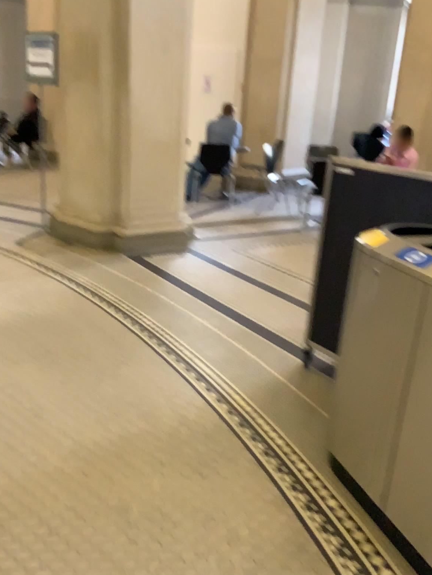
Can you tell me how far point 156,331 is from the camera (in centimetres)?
386

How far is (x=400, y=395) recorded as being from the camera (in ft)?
6.60

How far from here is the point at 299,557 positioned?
6.66 ft

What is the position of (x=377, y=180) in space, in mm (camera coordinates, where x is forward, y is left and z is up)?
(2880, -767, 506)

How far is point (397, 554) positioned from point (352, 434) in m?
0.46

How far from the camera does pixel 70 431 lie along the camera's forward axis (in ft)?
8.78

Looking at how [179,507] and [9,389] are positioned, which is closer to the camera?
[179,507]

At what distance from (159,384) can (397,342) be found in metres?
1.52

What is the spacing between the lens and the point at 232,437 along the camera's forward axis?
2742 mm

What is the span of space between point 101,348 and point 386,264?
203 cm

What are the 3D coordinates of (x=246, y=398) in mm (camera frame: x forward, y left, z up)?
(3103, -159, -577)

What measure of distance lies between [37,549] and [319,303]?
1.95 meters

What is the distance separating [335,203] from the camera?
3.10 m

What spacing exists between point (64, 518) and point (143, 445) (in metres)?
0.55

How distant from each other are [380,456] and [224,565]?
2.21 feet

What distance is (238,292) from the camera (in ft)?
15.3

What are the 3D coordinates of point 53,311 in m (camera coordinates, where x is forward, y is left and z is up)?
(4.04, 1.10, -0.17)

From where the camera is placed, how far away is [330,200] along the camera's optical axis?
3.14 m

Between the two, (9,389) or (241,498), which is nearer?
(241,498)

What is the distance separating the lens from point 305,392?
10.5 feet
